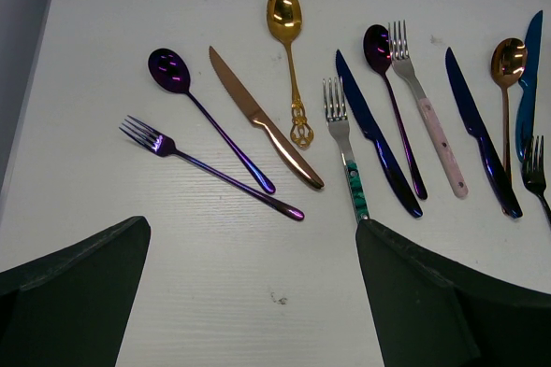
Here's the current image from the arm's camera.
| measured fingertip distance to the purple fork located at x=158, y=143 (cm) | 26.9 |
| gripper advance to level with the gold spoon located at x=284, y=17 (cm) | 33.7 |
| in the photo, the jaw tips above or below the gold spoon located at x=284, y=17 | below |
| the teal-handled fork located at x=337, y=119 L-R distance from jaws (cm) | 8.3 right |
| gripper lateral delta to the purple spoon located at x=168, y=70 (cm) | 10.2 left |
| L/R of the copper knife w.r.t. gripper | left |
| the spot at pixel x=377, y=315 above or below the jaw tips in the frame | below |
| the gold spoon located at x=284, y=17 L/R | right |
